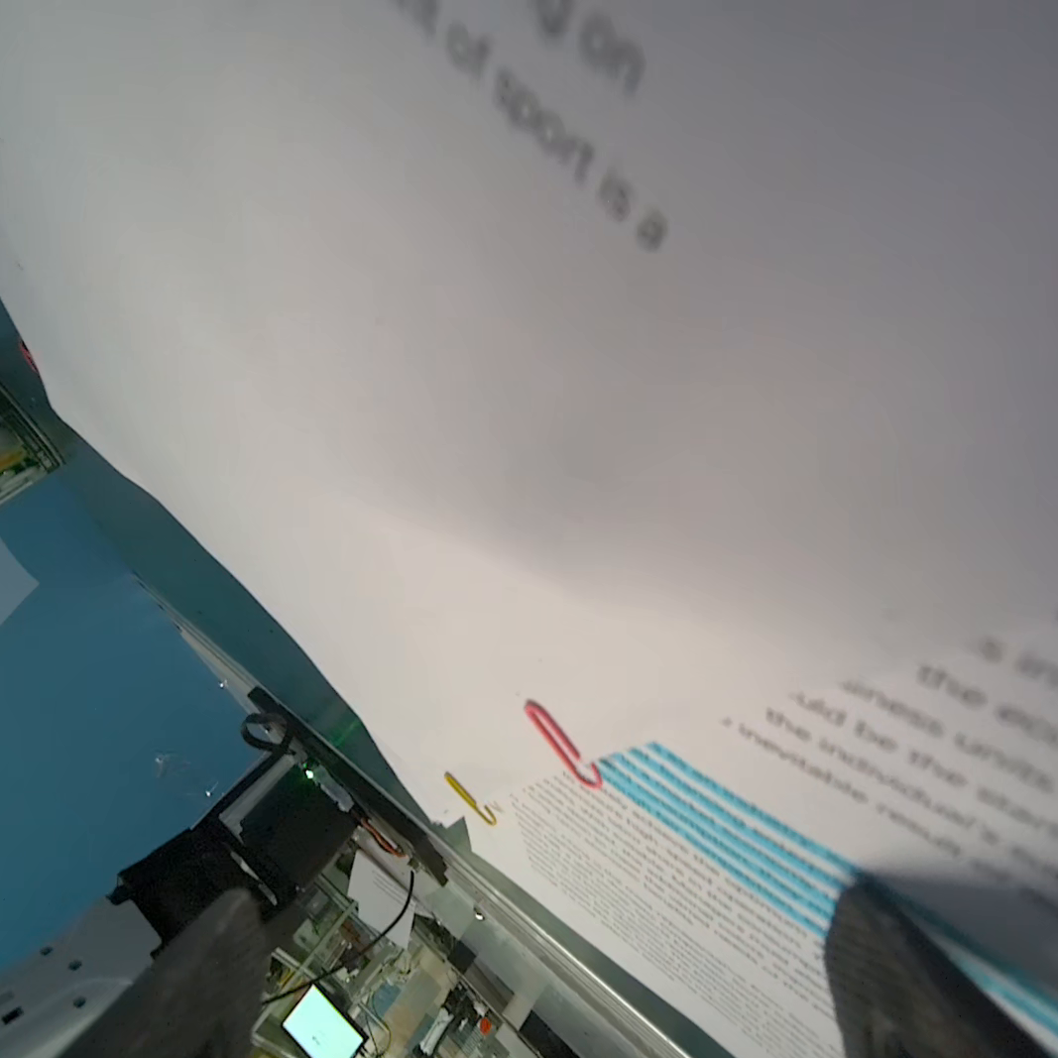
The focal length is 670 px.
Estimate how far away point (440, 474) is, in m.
0.094
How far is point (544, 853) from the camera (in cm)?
20.7
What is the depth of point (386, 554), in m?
0.130
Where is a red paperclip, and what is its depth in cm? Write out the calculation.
Location: (534, 712)
Endpoints: (525, 704), (600, 787)
Apparent size = √((600 − 525)² + (787 − 704)²) = 112 px
True size ≈ 2.2 cm
Depth = focal length × true size / apparent size = 670 × 2.2 / 112 = 13.2 cm
